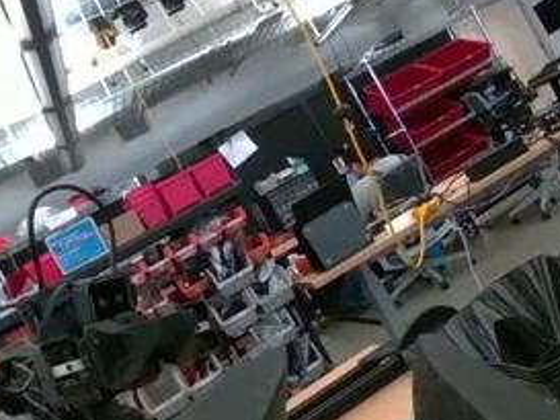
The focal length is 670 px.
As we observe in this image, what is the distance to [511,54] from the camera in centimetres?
515.0

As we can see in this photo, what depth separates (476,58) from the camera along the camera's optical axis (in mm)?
5141

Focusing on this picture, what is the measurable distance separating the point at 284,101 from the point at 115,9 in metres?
1.477

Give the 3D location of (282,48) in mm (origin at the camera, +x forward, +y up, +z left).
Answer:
(5127, 1224, -15)

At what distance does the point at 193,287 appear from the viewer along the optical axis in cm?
239.8

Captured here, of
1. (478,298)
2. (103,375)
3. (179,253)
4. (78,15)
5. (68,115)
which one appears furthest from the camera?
(68,115)

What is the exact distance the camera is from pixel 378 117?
5085mm

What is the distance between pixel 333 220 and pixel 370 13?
10.423 ft

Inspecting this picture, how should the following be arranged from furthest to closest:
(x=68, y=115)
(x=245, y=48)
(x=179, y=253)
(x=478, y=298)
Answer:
(x=245, y=48) > (x=68, y=115) > (x=179, y=253) > (x=478, y=298)

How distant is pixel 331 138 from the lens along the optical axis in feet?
17.121

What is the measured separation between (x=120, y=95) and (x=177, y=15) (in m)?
0.664

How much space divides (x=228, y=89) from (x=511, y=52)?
2.184 metres

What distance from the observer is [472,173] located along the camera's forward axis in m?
2.694

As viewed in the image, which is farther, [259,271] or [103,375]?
[259,271]

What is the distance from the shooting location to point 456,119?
5.125 meters

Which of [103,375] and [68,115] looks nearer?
[103,375]

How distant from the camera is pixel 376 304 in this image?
9.111 feet

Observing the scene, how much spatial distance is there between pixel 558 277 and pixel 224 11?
14.918ft

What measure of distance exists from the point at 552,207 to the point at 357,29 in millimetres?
1976

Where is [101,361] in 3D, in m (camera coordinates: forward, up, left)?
(0.564, -0.131, 0.154)

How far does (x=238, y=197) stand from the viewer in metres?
2.512

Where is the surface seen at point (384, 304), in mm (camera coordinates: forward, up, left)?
(2777, -399, -439)

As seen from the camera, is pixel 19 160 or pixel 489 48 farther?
pixel 489 48
